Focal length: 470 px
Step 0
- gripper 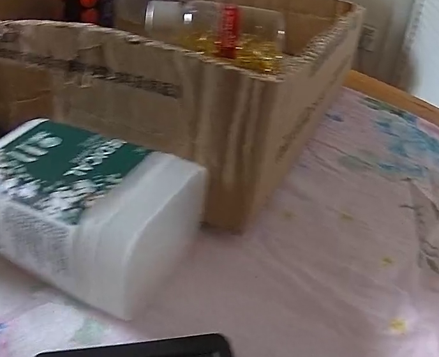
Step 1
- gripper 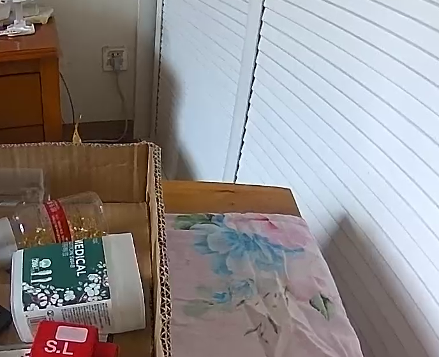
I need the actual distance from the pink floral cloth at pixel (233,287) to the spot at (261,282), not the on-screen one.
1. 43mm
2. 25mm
2. 25mm
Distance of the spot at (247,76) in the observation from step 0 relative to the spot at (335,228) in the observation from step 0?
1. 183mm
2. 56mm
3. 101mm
3. 101mm
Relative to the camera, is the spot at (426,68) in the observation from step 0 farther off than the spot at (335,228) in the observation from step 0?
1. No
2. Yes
2. Yes
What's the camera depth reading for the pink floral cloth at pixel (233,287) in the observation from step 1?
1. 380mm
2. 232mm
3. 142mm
1. 380mm
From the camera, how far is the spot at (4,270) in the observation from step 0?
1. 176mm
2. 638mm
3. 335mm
1. 176mm
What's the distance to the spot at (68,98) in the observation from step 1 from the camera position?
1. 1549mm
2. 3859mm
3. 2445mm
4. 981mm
1. 1549mm
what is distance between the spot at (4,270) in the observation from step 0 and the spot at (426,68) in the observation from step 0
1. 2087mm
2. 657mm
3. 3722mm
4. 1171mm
4. 1171mm
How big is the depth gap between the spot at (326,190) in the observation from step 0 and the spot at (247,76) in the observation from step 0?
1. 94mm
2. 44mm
1. 94mm
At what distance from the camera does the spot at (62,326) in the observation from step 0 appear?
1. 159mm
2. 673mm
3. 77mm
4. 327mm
1. 159mm
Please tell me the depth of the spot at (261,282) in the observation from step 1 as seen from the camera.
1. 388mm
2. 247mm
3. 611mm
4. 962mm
1. 388mm
